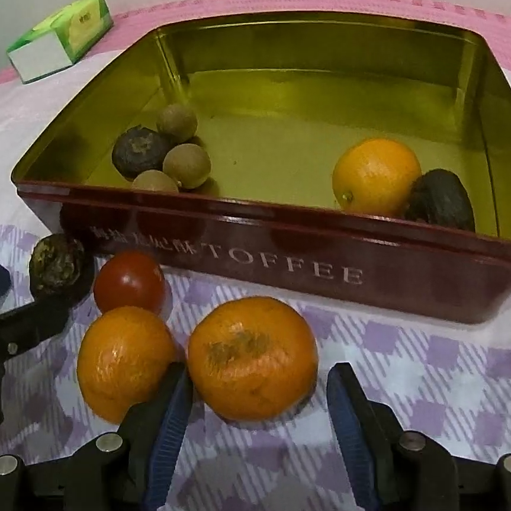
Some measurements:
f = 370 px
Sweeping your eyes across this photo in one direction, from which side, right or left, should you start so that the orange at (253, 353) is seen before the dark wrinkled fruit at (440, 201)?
left
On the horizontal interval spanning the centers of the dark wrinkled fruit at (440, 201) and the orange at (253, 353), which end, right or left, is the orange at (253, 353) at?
left
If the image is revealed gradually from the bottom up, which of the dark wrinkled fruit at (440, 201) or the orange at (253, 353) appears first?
the orange
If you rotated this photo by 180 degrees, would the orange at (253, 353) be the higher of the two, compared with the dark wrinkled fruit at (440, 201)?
yes
